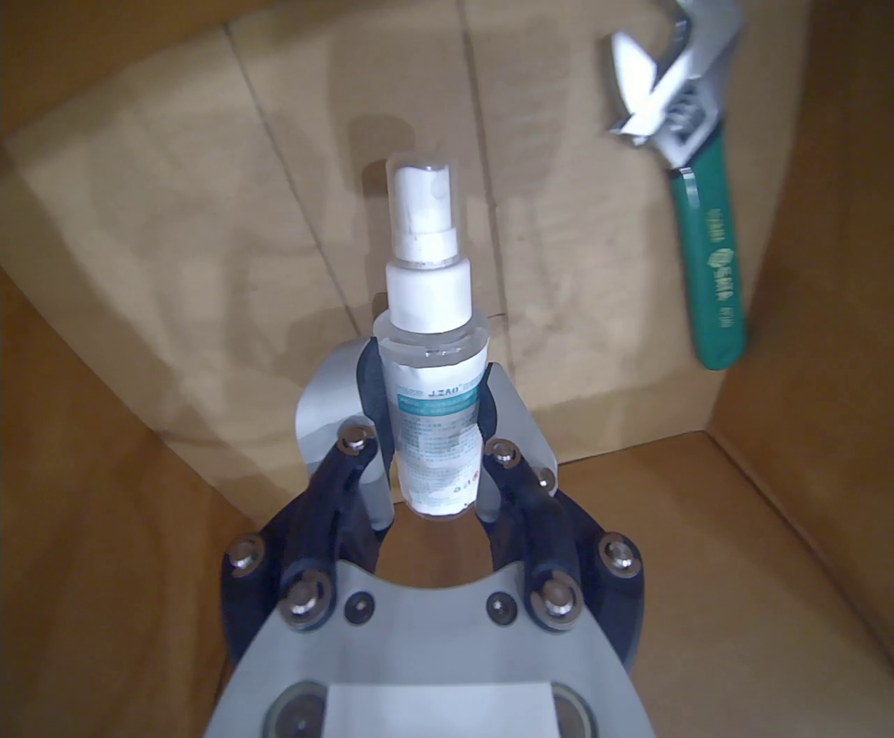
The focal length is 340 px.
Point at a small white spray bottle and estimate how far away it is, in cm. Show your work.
Pixel: (433, 337)
Edge pixels: (378, 343), (487, 324)
Span in the image = sqrt((487 - 378)^2 + (343 - 324)^2) = 111 px
Real span: about 3.7 cm
Distance = focal length * real span / span in the image = 340 * 3.7 / 111 = 11.3 cm
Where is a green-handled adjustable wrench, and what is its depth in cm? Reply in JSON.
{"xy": [672, 98], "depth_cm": 9.7}
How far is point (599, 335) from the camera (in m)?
0.155
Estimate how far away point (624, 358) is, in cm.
16.4
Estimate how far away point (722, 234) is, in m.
0.124
